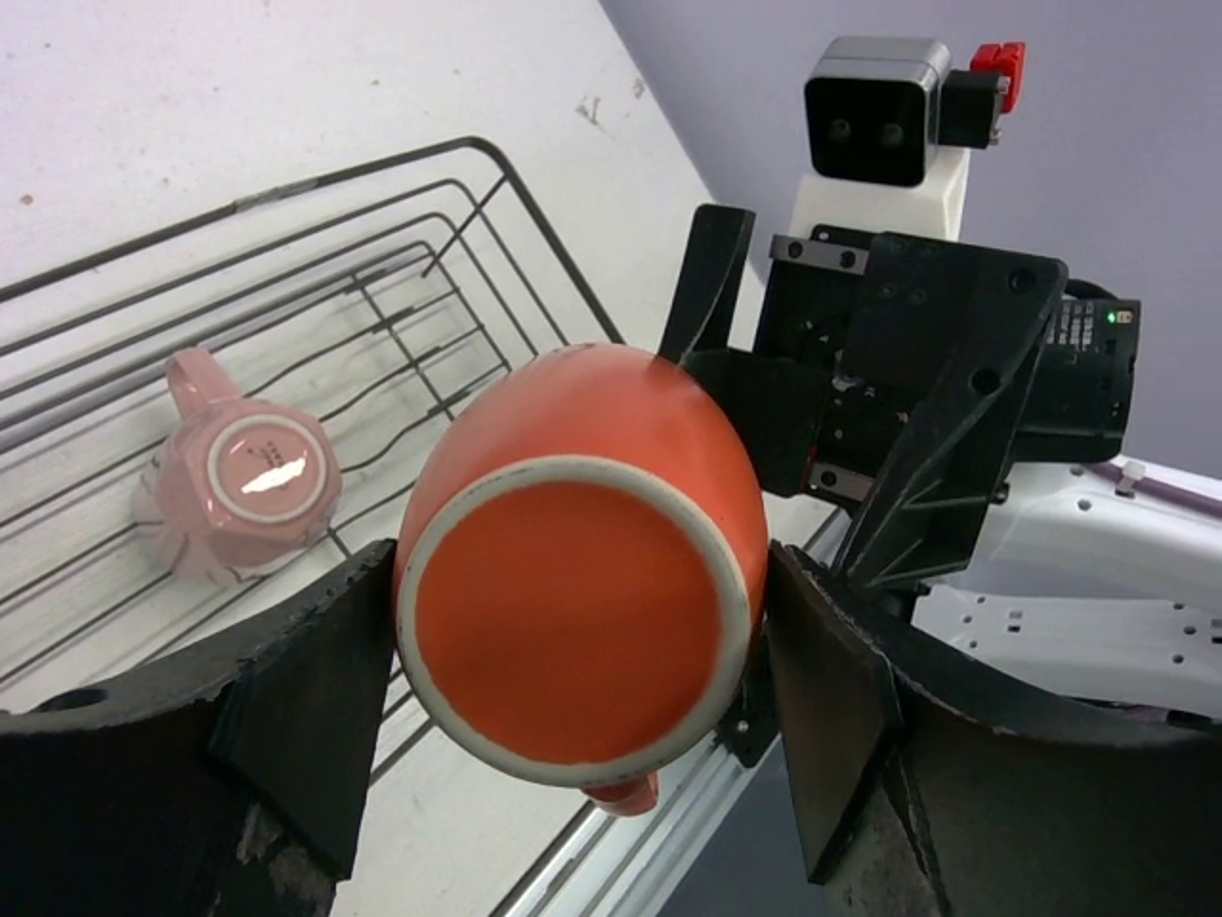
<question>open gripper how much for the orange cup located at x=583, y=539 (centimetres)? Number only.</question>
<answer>6.2</answer>
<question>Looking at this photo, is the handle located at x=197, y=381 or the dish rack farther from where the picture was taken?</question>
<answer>dish rack</answer>
